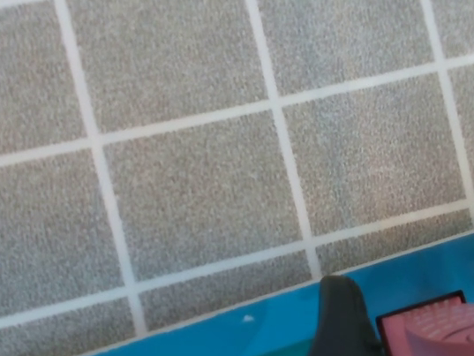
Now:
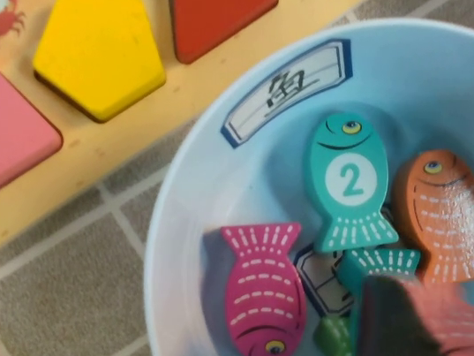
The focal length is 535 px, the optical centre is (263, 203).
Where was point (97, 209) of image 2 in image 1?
out of view
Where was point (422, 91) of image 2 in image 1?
out of view
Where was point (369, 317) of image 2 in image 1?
on the gripper
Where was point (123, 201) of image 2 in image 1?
out of view
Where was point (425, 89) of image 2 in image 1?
out of view
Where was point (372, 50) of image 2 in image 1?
out of view
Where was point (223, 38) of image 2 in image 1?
out of view
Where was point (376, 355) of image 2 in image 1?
on the gripper
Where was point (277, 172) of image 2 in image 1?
out of view
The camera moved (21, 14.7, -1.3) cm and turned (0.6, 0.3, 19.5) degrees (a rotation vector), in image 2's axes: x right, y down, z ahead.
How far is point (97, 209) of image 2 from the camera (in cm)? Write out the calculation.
Match in image 1: out of view, so can't triangulate
Depth by eye ≈ 16.6 cm
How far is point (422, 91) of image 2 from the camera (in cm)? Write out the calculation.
Match in image 1: out of view, so can't triangulate
Depth by eye ≈ 15.9 cm
